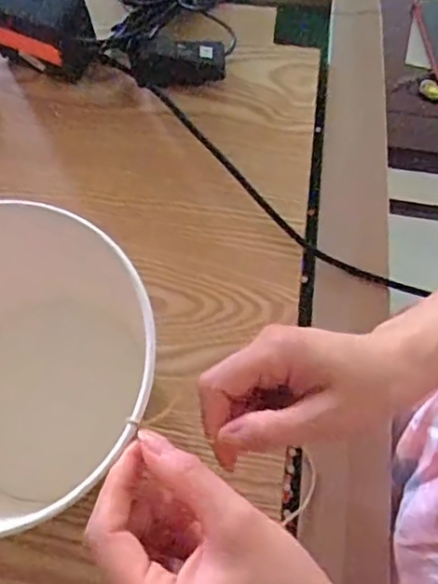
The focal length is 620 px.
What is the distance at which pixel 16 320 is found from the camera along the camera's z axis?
41.9cm

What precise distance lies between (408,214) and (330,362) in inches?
34.05

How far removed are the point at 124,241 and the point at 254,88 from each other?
0.173 meters

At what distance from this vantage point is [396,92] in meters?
0.912

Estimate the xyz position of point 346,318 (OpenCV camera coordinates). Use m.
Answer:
(0.096, 0.018, 0.478)

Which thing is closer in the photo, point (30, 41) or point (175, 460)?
point (175, 460)

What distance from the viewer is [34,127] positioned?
0.507m

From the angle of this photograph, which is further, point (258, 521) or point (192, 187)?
point (192, 187)

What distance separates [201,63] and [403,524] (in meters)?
0.366

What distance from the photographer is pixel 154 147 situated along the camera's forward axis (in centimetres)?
49.9

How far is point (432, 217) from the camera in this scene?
1.112 m

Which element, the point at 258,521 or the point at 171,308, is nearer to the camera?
the point at 258,521

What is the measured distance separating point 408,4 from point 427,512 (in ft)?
2.674

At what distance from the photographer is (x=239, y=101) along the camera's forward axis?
0.508m

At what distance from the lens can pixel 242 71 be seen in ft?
1.688

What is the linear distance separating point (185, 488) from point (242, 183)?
0.854 ft

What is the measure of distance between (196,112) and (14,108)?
16.0 centimetres

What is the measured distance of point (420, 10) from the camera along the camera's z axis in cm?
92.8

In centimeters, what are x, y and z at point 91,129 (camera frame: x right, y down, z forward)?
(-10.8, -13.8, 50.7)

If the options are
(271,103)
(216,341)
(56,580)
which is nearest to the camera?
(56,580)

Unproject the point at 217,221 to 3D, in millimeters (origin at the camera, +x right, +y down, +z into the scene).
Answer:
(-1, -56, 478)

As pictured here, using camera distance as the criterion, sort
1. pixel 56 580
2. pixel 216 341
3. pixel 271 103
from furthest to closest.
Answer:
pixel 271 103 → pixel 216 341 → pixel 56 580

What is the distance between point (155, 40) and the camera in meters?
0.481
